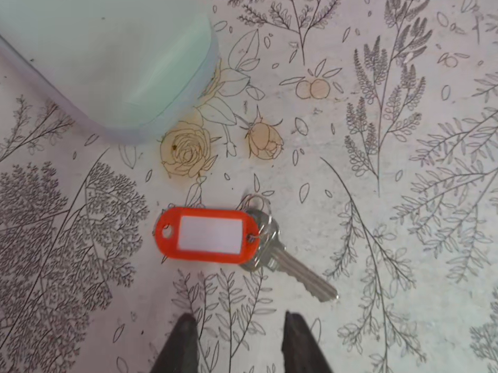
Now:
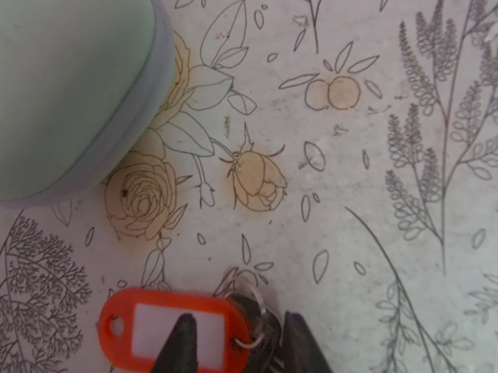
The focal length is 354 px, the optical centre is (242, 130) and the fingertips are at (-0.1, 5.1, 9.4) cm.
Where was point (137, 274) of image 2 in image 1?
[182, 199]
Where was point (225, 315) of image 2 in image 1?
[243, 220]
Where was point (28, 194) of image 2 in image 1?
[135, 126]
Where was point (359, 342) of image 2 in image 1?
[327, 237]
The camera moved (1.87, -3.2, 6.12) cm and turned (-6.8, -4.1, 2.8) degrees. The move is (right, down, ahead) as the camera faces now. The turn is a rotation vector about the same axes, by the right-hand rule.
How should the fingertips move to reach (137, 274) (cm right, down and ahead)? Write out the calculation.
Same point in image 1: (182, 199)
Lens distortion: small
Corrected for the turn = (182, 199) rotated by (6.8, 4.1, -2.8) degrees = (211, 158)
Shift in y = 158 - 274 = -116 px
Pixels from centre = 158 - 130 = 28 px
Depth = (focal length · move down - pixels from centre · move ahead) / shift = (354 · (-3.2) - 28 · 6.12) / (-116) = (-1132.8 - 171.36) / (-116) = -1304.16 / (-116) = 11.2 cm
Right of the camera ≈ -3.3 cm
Down from the camera ≈ 4.2 cm
From the fingertips = (right, down, depth) - fingertips = (-3.3, 4.2, 11.2) - (-0.1, 5.1, 9.4) = (-3.2, -0.9, 1.8) cm
Between the fingers? no
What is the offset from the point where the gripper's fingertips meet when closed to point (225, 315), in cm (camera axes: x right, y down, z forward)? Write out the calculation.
Same point in image 1: (243, 220)
Lens distortion: small
Corrected for the turn = (243, 220) rotated by (6.8, 4.1, -2.8) degrees = (271, 176)
Shift in y = 176 - 315 = -139 px
Pixels from centre = 176 - 130 = 46 px
Depth = (focal length · move down - pixels from centre · move ahead) / shift = (354 · (-3.2) - 46 · 6.12) / (-139) = (-1132.8 - 281.52) / (-139) = -1414.32 / (-139) = 10.2 cm
Right of the camera ≈ -0.5 cm
Down from the camera ≈ 4.9 cm
From the fingertips = (right, down, depth) - fingertips = (-0.5, 4.9, 10.2) - (-0.1, 5.1, 9.4) = (-0.4, -0.2, 0.8) cm
Between the fingers? maybe
